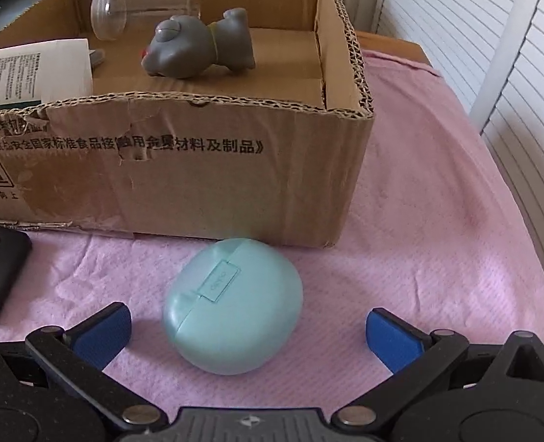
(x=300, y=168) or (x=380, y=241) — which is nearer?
(x=300, y=168)

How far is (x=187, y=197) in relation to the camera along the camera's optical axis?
14.3 cm

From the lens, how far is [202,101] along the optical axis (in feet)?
0.36

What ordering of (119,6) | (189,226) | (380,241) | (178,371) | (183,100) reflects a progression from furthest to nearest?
(119,6) → (380,241) → (189,226) → (178,371) → (183,100)

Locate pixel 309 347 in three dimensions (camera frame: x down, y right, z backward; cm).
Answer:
(5.3, 1.6, -14.5)

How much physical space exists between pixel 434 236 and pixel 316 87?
118 mm

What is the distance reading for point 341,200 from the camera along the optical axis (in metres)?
0.14

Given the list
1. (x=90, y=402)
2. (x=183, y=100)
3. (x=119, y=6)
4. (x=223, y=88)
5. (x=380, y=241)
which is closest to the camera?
(x=90, y=402)

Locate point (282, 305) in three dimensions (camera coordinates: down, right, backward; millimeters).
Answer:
(32, 4, -137)

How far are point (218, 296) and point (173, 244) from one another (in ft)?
0.16

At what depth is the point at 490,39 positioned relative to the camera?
491 millimetres

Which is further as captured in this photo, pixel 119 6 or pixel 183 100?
pixel 119 6

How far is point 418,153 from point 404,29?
858 mm

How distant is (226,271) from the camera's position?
0.14 m

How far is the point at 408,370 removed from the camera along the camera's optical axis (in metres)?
0.07

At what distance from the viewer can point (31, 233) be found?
167 millimetres

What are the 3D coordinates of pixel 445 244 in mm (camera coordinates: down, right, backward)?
(13, 94, -181)

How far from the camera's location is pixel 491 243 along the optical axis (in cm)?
18.1

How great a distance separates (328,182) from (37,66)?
0.14 meters

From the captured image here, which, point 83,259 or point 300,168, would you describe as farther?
point 83,259

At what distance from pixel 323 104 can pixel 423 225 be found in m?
0.09

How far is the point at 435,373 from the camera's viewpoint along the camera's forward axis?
6.8 centimetres

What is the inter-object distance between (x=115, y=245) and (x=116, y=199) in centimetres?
3.2
